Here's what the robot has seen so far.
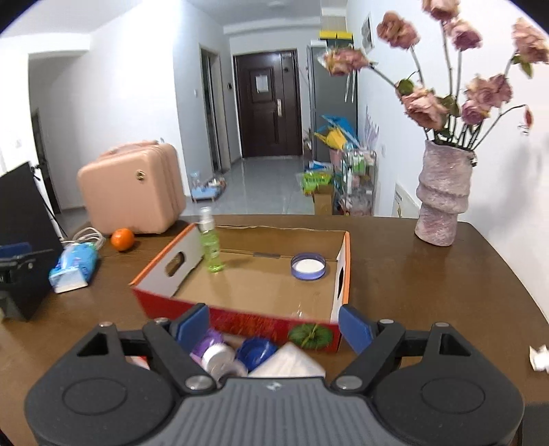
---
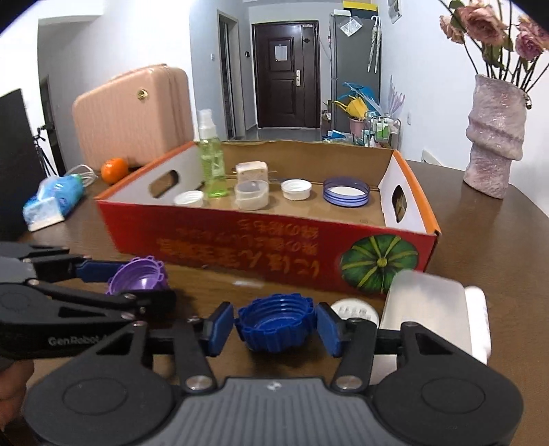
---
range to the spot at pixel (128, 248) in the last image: 257 millimeters
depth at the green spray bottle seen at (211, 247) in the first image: 473 millimeters
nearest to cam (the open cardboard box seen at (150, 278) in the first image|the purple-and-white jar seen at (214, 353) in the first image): the purple-and-white jar
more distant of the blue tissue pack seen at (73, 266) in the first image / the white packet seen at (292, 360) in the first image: the blue tissue pack
